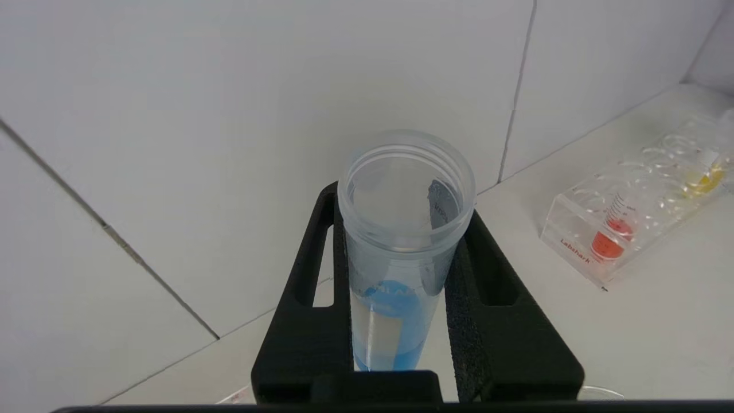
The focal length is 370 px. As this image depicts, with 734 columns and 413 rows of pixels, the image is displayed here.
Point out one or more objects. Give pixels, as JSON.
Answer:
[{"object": "blue tube", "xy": [401, 240]}]

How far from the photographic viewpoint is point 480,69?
363mm

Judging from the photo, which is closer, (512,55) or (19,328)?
(19,328)

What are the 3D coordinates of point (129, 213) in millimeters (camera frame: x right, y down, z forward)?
(-167, 7, 264)

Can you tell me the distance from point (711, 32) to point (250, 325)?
2.649 feet

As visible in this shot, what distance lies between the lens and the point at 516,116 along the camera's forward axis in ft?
1.441

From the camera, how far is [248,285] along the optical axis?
371 millimetres

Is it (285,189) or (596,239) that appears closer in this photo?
(285,189)

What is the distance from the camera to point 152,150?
9.72 inches

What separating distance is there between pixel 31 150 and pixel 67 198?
0.037 meters

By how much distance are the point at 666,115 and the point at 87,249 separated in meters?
0.770

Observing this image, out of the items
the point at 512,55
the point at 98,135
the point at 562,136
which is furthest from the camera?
the point at 562,136

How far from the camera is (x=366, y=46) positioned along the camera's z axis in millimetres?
286

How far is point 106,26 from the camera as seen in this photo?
197 mm

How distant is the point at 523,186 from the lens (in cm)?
50.7

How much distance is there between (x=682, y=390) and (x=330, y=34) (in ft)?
1.391

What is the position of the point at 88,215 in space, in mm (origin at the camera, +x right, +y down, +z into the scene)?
(-186, 8, 249)

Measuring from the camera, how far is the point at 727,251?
411 mm
